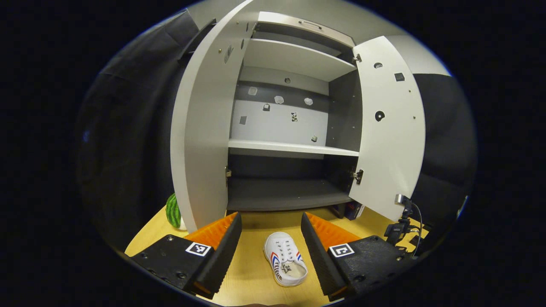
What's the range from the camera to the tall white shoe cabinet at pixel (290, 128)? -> The depth is 0.615 metres.
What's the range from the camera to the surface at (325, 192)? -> The depth is 0.467 metres.
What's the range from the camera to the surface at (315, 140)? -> The depth is 0.651 metres.
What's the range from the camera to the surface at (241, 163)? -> The depth is 0.593 metres.
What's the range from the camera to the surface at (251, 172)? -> The depth is 0.608 metres.
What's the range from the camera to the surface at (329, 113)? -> The depth is 0.620 metres.
